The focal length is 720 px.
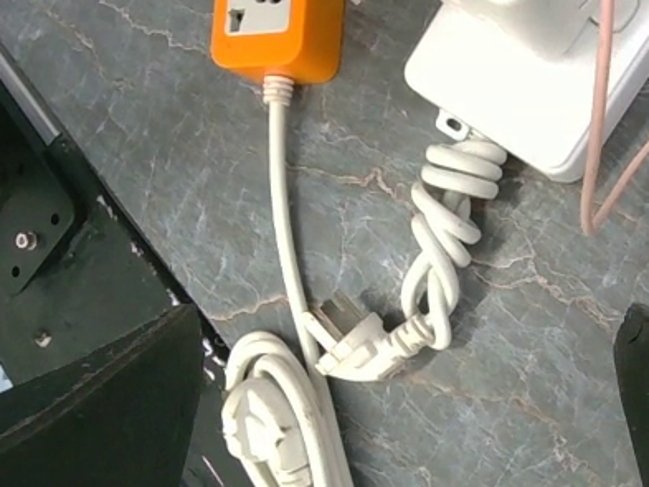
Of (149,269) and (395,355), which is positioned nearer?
(395,355)

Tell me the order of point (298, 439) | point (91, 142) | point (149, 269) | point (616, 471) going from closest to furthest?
1. point (616, 471)
2. point (298, 439)
3. point (149, 269)
4. point (91, 142)

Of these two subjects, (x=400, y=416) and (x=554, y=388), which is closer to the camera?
(x=554, y=388)

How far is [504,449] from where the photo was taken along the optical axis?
11.02 inches

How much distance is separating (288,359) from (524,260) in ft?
0.361

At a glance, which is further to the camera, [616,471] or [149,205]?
[149,205]

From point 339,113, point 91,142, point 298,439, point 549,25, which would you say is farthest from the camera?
point 91,142

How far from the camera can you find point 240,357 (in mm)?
329

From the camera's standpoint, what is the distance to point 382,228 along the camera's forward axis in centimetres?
31.2

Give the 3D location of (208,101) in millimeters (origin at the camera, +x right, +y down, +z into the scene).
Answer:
(-56, -71, 364)

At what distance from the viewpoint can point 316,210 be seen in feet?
1.082

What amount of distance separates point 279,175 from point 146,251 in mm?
94

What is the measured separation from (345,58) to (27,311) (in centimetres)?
22.7

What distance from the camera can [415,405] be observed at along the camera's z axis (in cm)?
30.1

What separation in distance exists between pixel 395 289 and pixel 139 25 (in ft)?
0.665

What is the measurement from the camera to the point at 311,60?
310mm

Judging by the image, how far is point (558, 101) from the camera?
9.63 inches

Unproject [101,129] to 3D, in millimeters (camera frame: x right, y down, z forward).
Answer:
(-118, -61, 400)

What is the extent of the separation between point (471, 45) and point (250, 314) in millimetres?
163

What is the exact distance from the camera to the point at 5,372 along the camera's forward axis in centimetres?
41.9

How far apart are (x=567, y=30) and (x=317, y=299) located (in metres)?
0.161

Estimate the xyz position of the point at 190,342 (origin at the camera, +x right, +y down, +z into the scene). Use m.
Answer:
(-0.025, 0.019, 0.143)

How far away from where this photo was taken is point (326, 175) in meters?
0.328
